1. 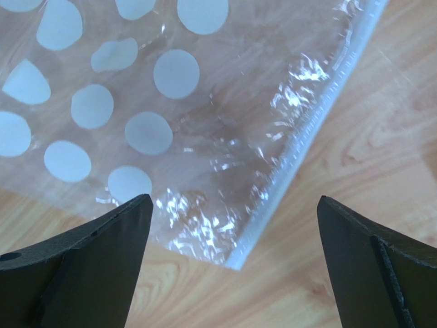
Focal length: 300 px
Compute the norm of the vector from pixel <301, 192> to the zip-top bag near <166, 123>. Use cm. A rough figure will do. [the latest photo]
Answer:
around 11 cm
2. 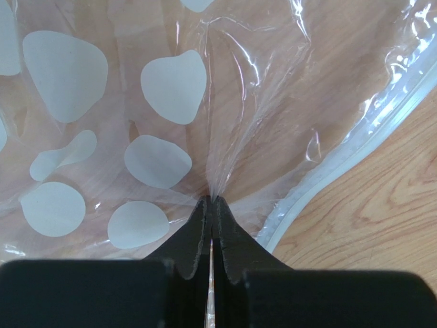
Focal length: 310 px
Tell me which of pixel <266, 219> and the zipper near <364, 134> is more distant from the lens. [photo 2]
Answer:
pixel <266, 219>
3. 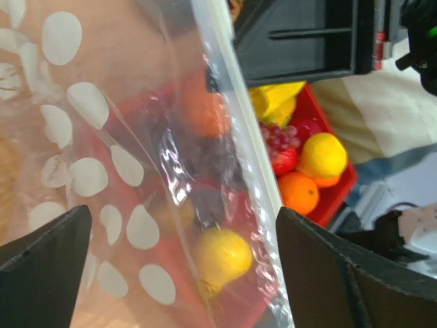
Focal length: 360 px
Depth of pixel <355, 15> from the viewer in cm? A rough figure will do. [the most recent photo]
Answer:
around 19 cm
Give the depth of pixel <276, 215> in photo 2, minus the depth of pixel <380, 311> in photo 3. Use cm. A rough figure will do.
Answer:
8 cm
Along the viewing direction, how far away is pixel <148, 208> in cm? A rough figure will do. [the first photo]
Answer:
around 15 cm
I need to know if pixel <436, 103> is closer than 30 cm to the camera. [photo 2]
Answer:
yep
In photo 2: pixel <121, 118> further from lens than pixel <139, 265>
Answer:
yep
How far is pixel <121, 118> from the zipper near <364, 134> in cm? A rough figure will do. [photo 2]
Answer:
around 10 cm
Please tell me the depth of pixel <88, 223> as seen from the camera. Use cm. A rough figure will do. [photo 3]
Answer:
around 14 cm
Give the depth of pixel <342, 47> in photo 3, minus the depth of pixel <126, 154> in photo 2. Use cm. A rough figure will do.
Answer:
6 cm
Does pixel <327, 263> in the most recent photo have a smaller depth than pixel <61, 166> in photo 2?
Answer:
yep
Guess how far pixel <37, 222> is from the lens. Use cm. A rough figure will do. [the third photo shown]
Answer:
around 35 cm
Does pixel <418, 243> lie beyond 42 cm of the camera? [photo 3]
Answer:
yep
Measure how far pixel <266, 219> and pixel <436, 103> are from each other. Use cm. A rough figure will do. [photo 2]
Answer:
around 9 cm
